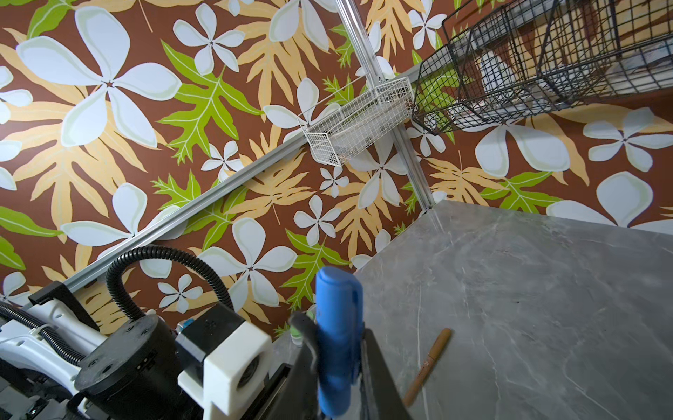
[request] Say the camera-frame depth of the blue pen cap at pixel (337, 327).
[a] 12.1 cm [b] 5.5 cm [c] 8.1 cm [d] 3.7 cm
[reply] c
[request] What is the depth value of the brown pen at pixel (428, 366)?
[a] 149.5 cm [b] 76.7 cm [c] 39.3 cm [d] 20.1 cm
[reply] c
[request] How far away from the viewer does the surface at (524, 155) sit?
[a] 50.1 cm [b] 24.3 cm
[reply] a
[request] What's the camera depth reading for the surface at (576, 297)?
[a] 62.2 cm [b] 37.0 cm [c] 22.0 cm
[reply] b
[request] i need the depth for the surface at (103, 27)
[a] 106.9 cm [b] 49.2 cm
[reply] b
